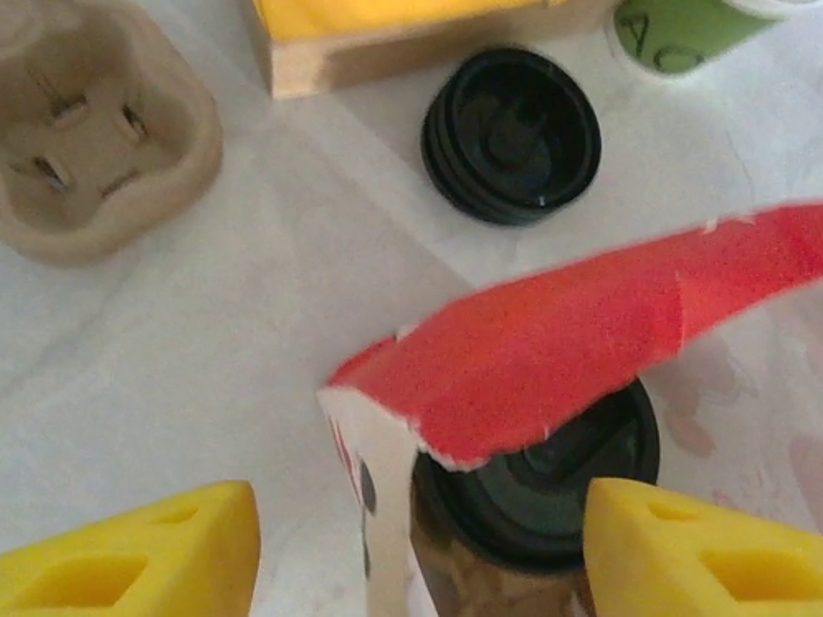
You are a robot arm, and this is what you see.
Listing them left to right as the camera sees them, which should I name first, the black lid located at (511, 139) or the brown cup carrier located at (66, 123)?
the brown cup carrier
Along the camera's left-right direction, which way would the black lid have to move to get closer to the brown cup carrier: right or left?
left
